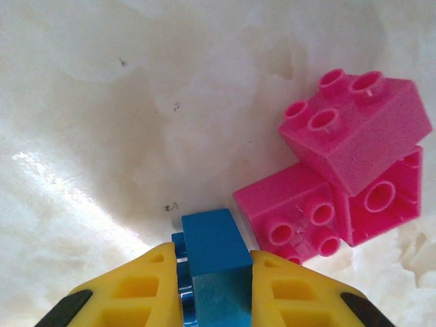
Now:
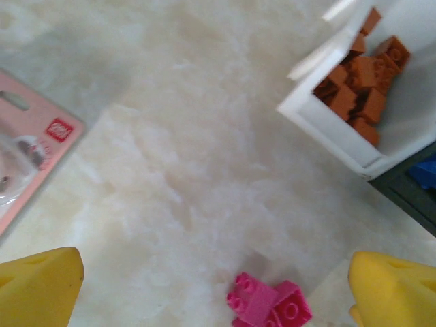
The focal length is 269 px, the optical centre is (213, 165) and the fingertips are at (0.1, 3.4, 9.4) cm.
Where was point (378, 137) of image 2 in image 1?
out of view
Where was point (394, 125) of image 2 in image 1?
out of view
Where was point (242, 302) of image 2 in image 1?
[335, 116]
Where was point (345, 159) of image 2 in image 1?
out of view
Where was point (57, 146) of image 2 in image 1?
out of view
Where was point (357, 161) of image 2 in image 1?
out of view
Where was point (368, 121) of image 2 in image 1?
out of view
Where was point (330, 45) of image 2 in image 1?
out of view
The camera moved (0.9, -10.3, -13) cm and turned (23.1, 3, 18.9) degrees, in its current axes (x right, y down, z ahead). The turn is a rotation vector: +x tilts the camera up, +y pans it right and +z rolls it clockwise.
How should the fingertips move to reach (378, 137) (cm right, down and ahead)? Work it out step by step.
Same point in image 1: out of view, so can't triangulate
Depth ≈ 26.6 cm
Right of the camera ≈ 16.5 cm
Down from the camera ≈ -2.8 cm
Offset = (right, down, depth) − fingertips = (16.5, -2.8, 26.6) − (0.1, 3.4, 9.4) = (16.4, -6.2, 17.2) cm
Between the fingers? no
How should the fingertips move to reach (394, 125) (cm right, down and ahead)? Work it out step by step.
Same point in image 1: out of view, so can't triangulate
Depth ≈ 26.4 cm
Right of the camera ≈ 18.0 cm
Down from the camera ≈ -4.1 cm
Offset = (right, down, depth) − fingertips = (18.0, -4.1, 26.4) − (0.1, 3.4, 9.4) = (17.9, -7.5, 17.0) cm
Between the fingers? no
